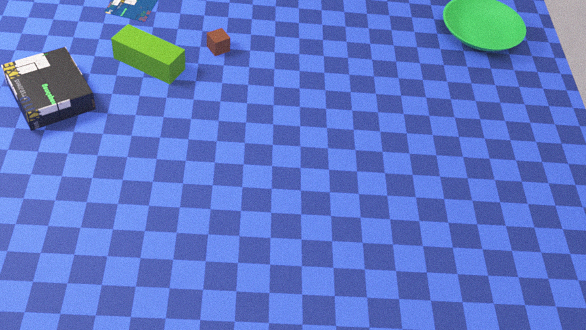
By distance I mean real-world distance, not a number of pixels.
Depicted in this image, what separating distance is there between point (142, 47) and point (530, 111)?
0.461 metres

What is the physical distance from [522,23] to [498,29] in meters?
0.032

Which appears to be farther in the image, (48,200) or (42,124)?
(42,124)

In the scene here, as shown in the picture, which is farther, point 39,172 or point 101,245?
point 39,172

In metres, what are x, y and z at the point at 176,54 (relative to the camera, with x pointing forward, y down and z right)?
(0.782, -0.125, -0.132)

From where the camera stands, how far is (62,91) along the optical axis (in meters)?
0.732

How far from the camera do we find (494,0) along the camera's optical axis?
0.925 m

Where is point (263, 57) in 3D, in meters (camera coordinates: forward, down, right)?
(0.839, -0.131, -0.035)

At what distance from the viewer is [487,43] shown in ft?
2.929

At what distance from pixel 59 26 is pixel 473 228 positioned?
0.539 m

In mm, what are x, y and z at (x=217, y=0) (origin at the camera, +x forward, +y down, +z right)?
(901, -214, -98)

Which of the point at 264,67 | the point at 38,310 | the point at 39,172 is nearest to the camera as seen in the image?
the point at 38,310

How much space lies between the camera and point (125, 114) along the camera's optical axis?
2.482 ft

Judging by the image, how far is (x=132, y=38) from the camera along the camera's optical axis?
792 mm

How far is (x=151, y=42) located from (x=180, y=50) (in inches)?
1.40

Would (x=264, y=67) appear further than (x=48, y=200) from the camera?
Yes

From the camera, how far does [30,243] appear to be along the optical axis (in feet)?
2.107

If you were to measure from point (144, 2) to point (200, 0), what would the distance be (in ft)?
0.232

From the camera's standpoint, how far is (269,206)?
2.285ft

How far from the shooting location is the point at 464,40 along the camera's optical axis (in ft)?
2.837

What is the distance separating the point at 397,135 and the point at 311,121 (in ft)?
0.323

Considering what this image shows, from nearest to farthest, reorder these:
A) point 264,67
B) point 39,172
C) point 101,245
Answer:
1. point 101,245
2. point 39,172
3. point 264,67

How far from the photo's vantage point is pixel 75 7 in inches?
34.01
